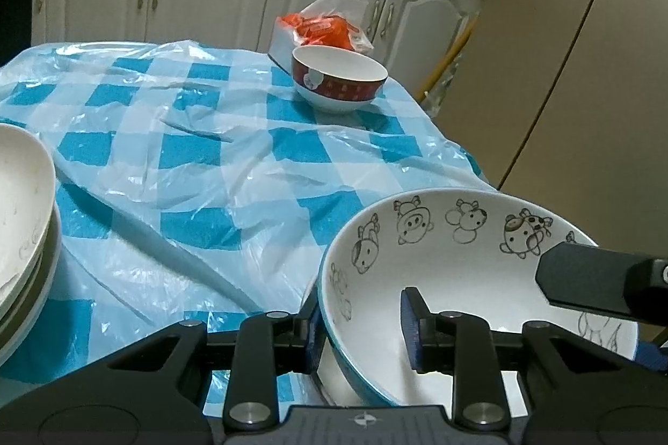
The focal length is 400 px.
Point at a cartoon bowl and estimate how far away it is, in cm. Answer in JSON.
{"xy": [336, 79], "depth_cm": 35.5}
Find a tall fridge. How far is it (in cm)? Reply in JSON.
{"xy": [637, 84], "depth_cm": 50.2}
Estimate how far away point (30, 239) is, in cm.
13.4
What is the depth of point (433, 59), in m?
1.288
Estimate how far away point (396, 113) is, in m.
0.447
